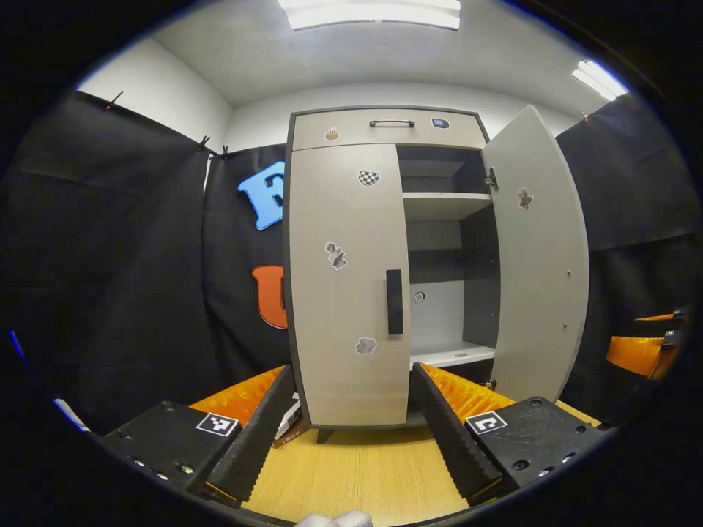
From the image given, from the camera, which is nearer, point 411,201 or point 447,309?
point 411,201

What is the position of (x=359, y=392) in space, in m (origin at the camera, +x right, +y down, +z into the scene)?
(0.017, 0.348, 0.478)

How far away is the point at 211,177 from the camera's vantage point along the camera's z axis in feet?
3.043

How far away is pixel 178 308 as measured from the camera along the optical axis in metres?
0.722

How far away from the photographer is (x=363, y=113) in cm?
49.1

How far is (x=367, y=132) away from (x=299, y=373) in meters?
0.670

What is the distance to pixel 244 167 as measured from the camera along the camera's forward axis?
96.5 centimetres

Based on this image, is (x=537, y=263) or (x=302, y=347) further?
(x=302, y=347)

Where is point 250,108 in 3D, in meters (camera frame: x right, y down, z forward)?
(-0.836, -1.443, 1.387)

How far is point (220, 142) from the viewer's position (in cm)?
136.4

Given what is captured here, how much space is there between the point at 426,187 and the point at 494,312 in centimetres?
50.4

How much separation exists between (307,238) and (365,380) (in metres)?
0.385

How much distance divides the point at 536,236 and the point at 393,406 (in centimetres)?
53.7

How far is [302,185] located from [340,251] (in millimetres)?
188

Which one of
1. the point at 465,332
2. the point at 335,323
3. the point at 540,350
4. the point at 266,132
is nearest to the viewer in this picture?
the point at 540,350

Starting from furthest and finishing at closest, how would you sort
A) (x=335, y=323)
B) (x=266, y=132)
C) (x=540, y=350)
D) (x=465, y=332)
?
(x=266, y=132)
(x=465, y=332)
(x=335, y=323)
(x=540, y=350)

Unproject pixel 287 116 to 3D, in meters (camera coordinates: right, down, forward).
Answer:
(-0.474, -1.228, 1.353)

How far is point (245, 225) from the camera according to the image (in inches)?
37.06

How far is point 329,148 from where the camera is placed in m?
0.488

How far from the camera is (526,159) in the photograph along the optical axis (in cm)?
30.5

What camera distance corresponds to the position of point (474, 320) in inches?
24.93

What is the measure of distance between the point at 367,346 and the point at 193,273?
79.2cm

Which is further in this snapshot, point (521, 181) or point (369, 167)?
point (369, 167)
